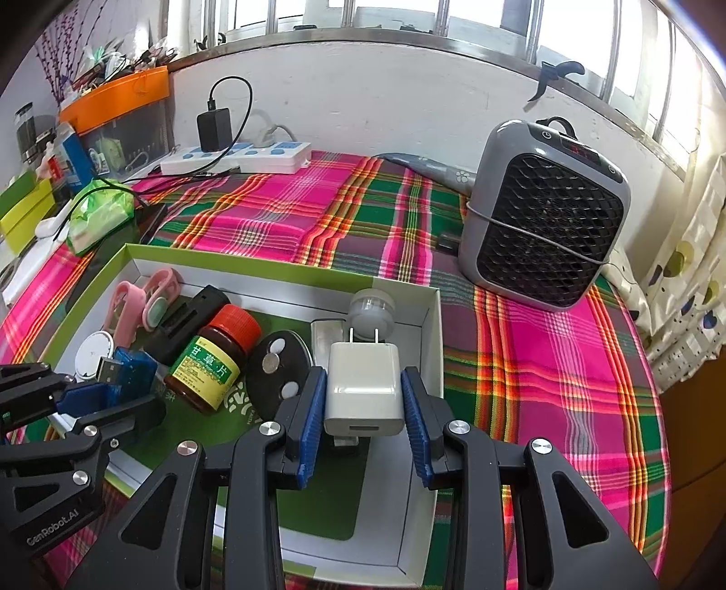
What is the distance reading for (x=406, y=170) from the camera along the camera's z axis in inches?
14.43

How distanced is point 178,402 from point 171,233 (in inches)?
7.22

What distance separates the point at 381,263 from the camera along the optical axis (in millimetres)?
211

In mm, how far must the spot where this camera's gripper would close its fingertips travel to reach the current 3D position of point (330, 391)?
26

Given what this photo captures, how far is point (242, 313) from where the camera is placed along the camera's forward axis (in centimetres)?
13.7

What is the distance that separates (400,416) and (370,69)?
1.455 feet

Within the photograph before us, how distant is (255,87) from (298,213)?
0.327 metres

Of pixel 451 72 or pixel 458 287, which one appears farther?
pixel 451 72

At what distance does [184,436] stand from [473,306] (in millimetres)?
204

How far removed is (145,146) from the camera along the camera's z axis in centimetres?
37.8

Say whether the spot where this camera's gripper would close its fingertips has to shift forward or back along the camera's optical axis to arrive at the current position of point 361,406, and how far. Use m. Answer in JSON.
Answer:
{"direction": "back", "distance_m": 0.027}

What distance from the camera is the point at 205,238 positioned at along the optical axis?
0.224 m

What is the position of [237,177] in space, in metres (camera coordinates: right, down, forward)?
(-0.165, -0.170, 0.321)

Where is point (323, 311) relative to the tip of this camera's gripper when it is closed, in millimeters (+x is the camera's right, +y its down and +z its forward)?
(-24, -32, 44)

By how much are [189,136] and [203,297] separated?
0.538 metres

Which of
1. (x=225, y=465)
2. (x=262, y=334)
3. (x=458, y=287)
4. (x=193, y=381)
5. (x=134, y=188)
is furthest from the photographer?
(x=134, y=188)

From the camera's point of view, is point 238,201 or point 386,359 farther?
point 238,201

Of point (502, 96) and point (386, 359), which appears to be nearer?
point (386, 359)

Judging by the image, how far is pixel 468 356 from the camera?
0.540 feet

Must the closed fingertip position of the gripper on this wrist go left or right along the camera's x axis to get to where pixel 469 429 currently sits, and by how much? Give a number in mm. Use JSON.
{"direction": "right", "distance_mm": 33}

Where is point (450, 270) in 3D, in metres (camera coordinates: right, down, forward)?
(0.071, -0.027, 0.213)

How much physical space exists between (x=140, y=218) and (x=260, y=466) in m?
0.317

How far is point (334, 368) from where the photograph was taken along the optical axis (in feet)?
0.371

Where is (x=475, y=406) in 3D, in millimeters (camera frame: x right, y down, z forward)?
(65, 58, 142)

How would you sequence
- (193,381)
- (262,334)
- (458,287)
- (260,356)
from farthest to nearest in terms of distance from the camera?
(458,287) → (262,334) → (260,356) → (193,381)

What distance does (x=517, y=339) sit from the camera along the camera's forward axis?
17.7cm

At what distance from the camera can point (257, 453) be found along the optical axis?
67mm
